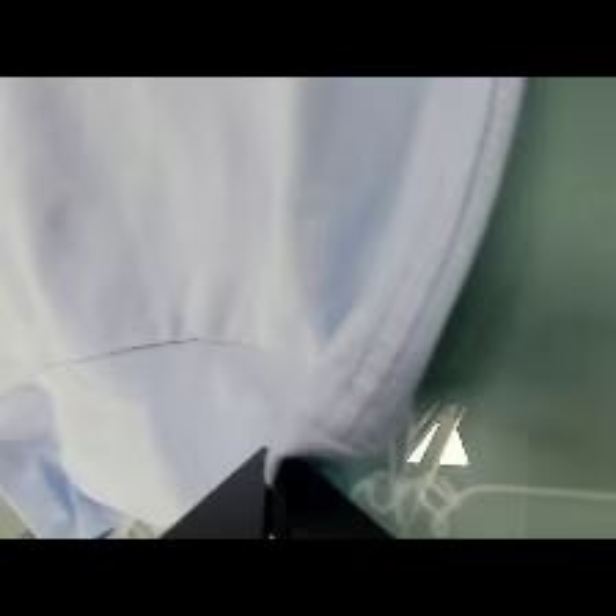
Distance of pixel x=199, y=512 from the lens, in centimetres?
14 cm
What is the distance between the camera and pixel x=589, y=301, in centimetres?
12 cm
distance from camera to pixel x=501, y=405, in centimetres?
15 cm
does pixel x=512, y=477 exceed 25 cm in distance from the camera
No
